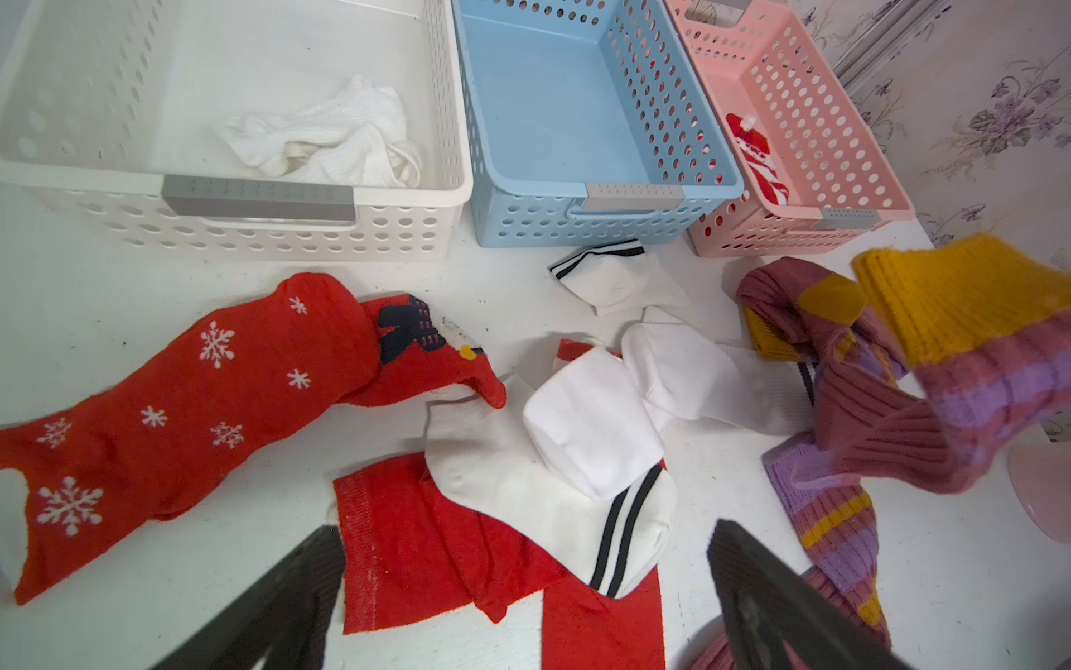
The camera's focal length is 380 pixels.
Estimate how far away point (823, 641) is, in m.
0.061
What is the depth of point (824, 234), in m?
0.375
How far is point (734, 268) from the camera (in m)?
0.385
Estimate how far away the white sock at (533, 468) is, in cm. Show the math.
Physical size ≈ 16.6 cm
Endpoints: (432, 404), (661, 551)
Size in the image = sqrt((661 - 432)^2 + (551 - 404)^2) = 272 px
Depth = focal length * physical size / size in the image = 380 * 16.6 / 272 = 23.2 cm
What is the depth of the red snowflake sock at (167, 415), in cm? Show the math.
Physical size ≈ 7.1 cm
Endpoints: (140, 368), (210, 490)
Size in the image = sqrt((210 - 140)^2 + (490 - 368)^2) = 141 px
Depth = focal length * physical size / size in the image = 380 * 7.1 / 141 = 19.1 cm
